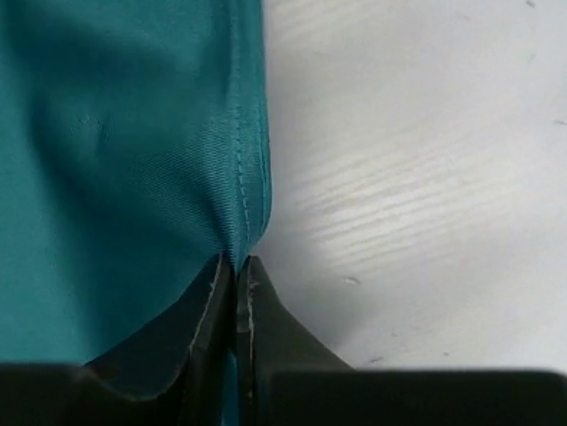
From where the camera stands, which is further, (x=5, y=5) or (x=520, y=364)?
(x=520, y=364)

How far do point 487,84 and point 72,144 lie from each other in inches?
5.97

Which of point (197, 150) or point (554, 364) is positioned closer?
point (197, 150)

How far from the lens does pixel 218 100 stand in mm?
194

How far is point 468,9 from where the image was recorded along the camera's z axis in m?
0.20

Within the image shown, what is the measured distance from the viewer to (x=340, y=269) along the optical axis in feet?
0.73

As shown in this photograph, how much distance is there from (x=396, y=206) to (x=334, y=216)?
0.02 m

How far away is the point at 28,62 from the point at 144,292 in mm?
94

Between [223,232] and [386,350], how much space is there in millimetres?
85

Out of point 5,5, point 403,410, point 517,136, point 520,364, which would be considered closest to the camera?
point 403,410

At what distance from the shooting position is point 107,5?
18.8 centimetres

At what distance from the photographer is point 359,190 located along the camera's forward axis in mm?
215

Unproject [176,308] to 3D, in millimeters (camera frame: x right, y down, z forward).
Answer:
(-20, 18, 103)

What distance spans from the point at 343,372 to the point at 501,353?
0.23 meters

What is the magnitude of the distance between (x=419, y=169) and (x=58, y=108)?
134 millimetres

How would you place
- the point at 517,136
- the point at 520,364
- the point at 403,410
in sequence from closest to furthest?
1. the point at 403,410
2. the point at 517,136
3. the point at 520,364

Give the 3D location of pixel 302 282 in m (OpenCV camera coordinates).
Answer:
(0.007, 0.027, 0.224)

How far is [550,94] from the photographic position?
208 millimetres

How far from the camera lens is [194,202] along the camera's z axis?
203 millimetres

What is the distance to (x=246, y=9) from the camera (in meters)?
0.19

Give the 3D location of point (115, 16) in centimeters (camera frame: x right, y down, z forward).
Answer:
(-5.7, -6.7, 18.8)

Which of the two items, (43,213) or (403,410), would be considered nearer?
(403,410)

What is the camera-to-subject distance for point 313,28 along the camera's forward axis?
0.651ft
